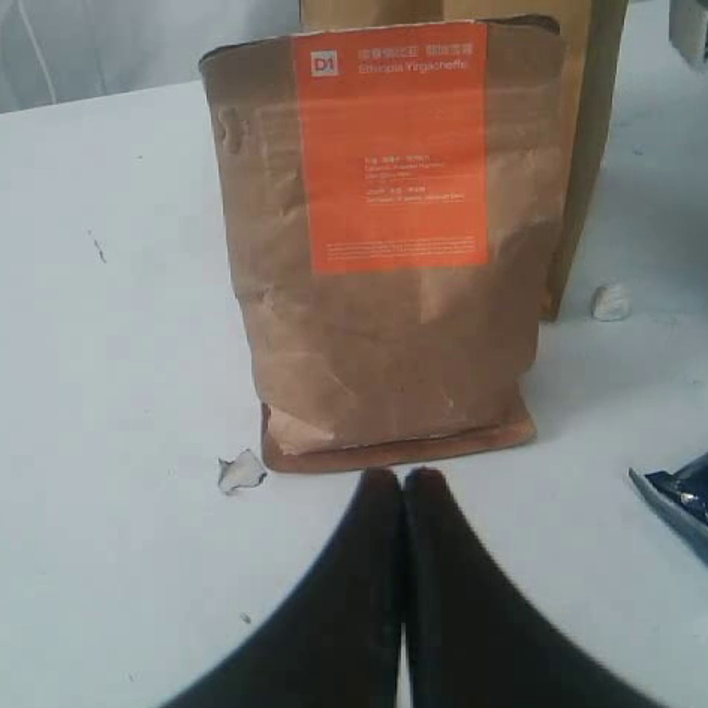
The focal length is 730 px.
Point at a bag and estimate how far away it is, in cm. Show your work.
Location: (391, 157)
Endpoints: (231, 262), (558, 226)
Size in pixels = sqrt((558 - 231)^2 + (262 - 226)^2) = 329 px
Real size: about 11.7 cm
Distance from the camera = focal length * real size / size in pixels = 730 * 11.7 / 329 = 26.0 cm
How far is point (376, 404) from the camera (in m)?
0.30
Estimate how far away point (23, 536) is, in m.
0.29
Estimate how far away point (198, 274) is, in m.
0.43
